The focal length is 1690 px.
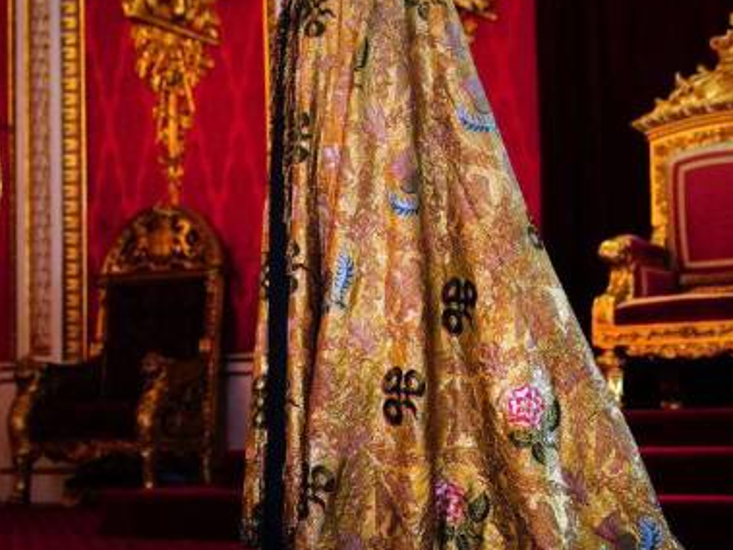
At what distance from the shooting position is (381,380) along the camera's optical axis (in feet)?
8.85

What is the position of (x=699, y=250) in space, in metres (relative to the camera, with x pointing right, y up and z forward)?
(1.26, 0.09, 6.51)

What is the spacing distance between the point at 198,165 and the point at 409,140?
4.98 metres

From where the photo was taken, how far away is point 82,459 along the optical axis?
712 centimetres

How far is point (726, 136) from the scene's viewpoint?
654 centimetres

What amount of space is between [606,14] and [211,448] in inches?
96.1

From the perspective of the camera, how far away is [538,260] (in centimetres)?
273

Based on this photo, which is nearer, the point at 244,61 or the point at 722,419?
the point at 722,419

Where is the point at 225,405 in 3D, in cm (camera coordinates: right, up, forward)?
(-61, -57, 732)

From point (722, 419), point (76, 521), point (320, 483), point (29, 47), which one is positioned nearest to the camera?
point (320, 483)

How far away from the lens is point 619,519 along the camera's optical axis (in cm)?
264

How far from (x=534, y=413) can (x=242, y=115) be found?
16.7 ft

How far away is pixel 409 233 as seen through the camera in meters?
2.74

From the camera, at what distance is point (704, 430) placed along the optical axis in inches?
213

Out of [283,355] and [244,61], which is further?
[244,61]

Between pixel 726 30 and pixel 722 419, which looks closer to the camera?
pixel 722 419

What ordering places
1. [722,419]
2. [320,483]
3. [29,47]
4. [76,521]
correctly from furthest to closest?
1. [29,47]
2. [76,521]
3. [722,419]
4. [320,483]

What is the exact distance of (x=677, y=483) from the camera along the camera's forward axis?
5.15 metres

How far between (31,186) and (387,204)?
5.34 meters

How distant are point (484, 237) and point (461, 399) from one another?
264 millimetres

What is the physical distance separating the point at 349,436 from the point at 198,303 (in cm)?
478

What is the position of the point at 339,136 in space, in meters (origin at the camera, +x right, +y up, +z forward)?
(-0.04, 0.23, 2.79)

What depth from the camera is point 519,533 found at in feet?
8.57
